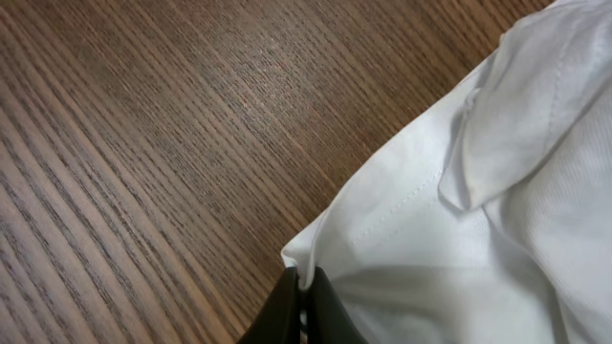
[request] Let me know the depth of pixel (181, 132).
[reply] 10.6 centimetres
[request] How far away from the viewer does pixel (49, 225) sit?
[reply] 10.4 centimetres
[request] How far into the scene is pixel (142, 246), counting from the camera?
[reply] 10.4 centimetres
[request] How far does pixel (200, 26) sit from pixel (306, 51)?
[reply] 3.8 centimetres
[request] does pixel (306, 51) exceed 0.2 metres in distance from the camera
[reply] no
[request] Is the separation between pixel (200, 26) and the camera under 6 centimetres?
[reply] no
